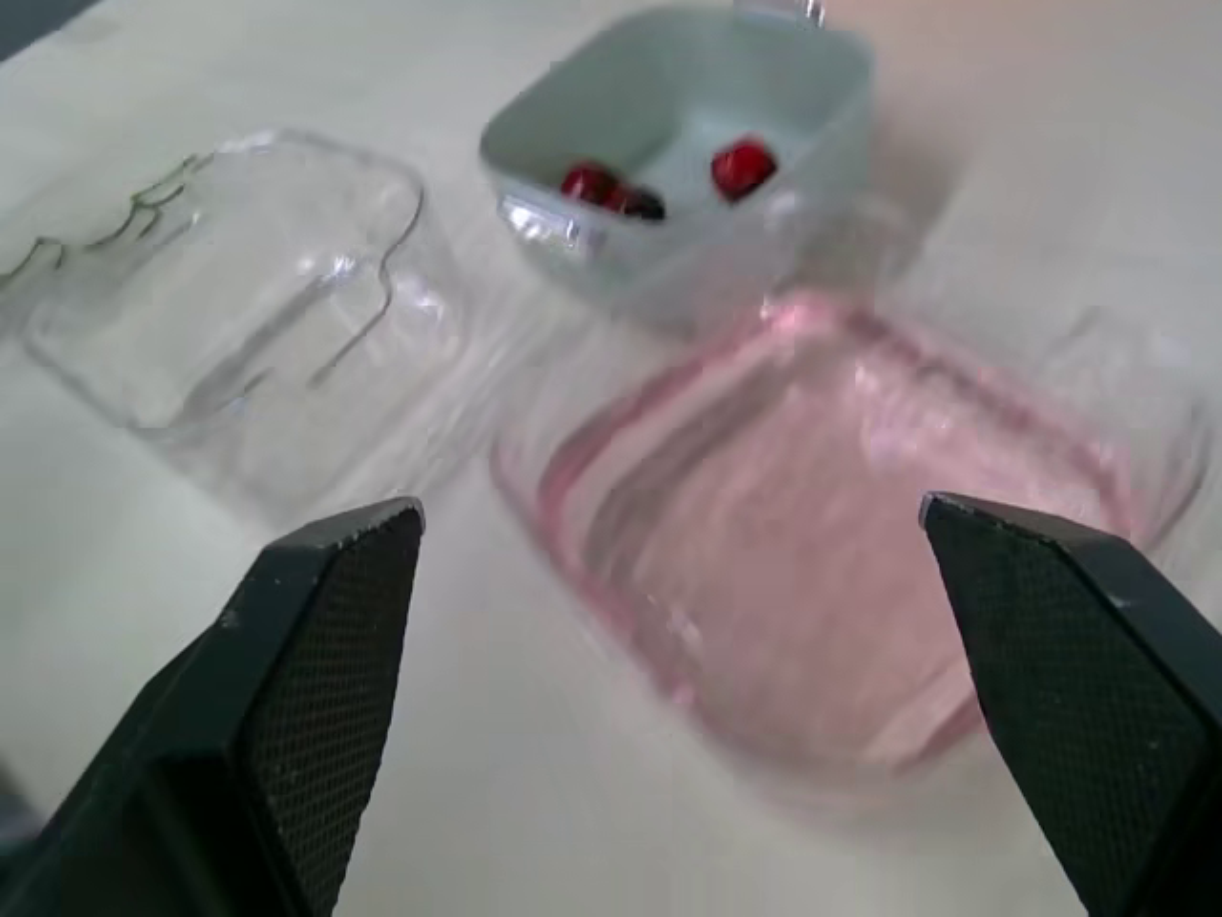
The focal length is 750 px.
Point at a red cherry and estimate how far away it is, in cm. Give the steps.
Pixel: (745, 163)
Opposite edges: (715, 185), (768, 150)
Span in pixels = sqrt((768 - 715)**2 + (185 - 150)**2) = 64 px
Physical span ~ 2.8 cm
Distance = focal length * physical span / span in pixels = 750 * 2.8 / 64 = 32.8 cm
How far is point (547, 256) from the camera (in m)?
0.327
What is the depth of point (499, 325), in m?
0.349
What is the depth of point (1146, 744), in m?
0.062
